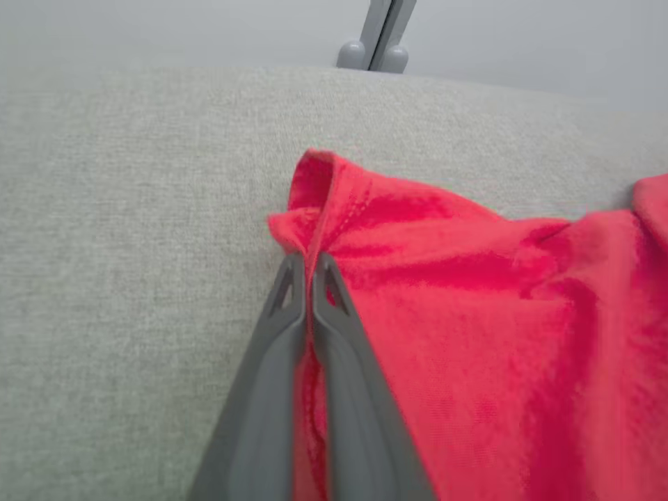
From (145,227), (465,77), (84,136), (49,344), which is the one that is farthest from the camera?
(465,77)

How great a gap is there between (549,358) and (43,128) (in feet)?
0.816

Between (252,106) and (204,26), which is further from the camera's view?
(204,26)

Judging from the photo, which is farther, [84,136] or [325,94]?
[325,94]

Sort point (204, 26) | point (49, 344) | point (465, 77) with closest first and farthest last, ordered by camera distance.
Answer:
point (49, 344) < point (204, 26) < point (465, 77)

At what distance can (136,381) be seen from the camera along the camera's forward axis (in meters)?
0.109

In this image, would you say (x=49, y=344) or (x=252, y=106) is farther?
(x=252, y=106)

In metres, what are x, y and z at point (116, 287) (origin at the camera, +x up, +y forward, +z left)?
(-0.014, 0.123, 0.082)

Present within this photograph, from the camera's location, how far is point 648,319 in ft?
0.487

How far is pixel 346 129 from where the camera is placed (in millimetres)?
204

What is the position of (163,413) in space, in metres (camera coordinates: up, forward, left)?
(-0.053, 0.106, 0.055)

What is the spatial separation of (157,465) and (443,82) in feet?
1.010

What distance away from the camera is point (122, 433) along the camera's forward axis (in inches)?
3.99

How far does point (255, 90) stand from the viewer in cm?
21.2

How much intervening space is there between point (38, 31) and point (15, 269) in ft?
1.614

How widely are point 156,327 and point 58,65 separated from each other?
0.194 m

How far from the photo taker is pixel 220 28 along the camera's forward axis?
0.443m

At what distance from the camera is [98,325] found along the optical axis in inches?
4.54

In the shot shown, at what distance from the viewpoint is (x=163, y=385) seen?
0.110 m

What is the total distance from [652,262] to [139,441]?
0.231 m

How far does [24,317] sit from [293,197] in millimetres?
110

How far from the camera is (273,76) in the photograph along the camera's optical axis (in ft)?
0.749

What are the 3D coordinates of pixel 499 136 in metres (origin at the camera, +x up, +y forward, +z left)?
(0.078, 0.233, -0.113)
